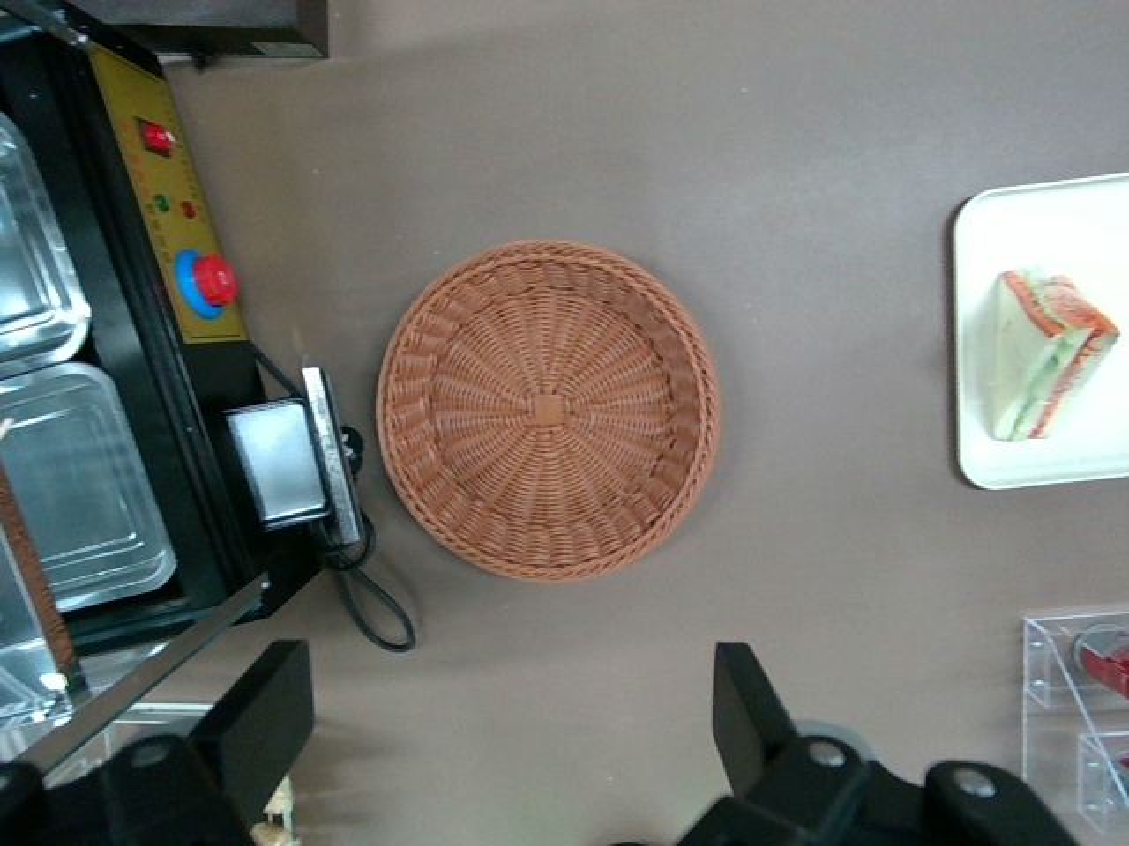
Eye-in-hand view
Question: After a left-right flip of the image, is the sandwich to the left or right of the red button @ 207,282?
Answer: left

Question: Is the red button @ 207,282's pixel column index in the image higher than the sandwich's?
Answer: no

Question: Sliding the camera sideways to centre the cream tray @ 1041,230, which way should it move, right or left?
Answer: right

